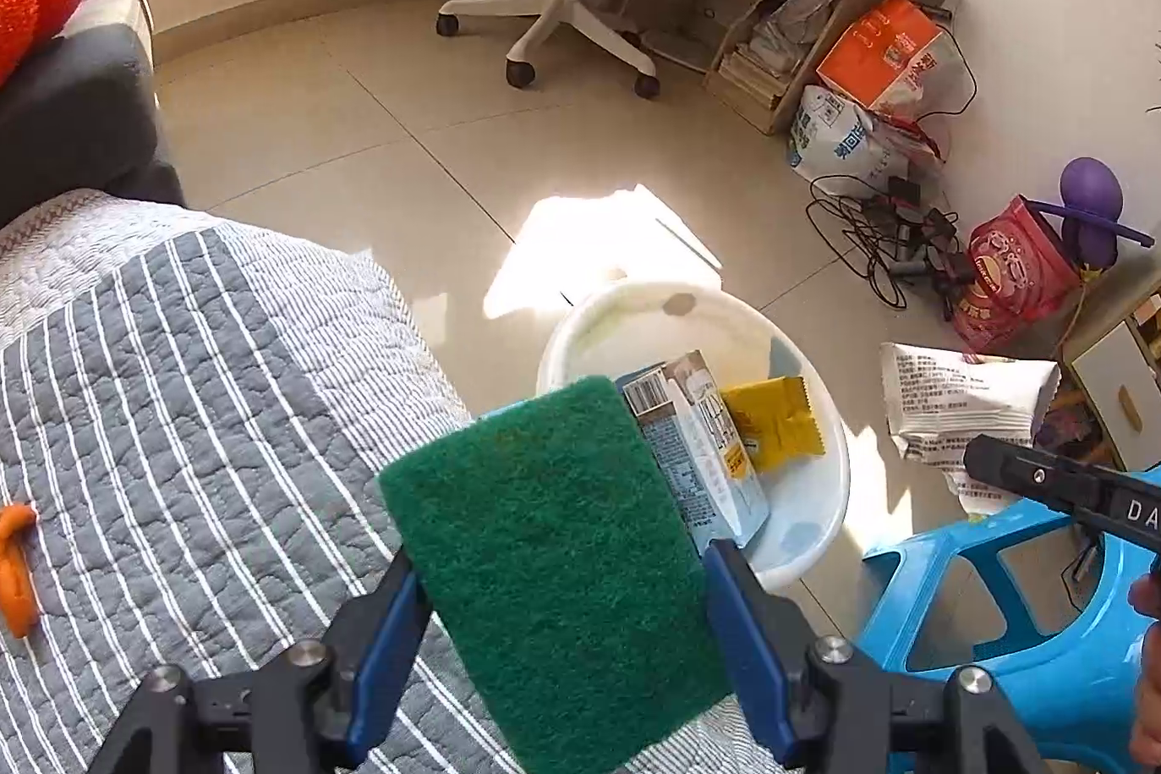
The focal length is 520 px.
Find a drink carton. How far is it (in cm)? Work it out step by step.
Location: (699, 437)
Opposite edges: (655, 364), (742, 545)
Size in pixels = sqrt((742 - 655)^2 + (545 - 364)^2) = 201 px
Actual size ≈ 11.9 cm
Depth = focal length * actual size / size in pixels = 520 * 11.9 / 201 = 30.8 cm
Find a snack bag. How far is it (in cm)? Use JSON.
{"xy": [963, 412], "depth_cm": 17.0}
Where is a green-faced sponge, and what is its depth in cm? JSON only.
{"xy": [549, 573], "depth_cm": 10.1}
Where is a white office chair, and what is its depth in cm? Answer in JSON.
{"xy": [574, 13], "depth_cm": 95.6}
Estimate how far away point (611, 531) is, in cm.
10.5
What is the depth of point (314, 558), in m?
0.21
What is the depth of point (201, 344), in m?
0.24
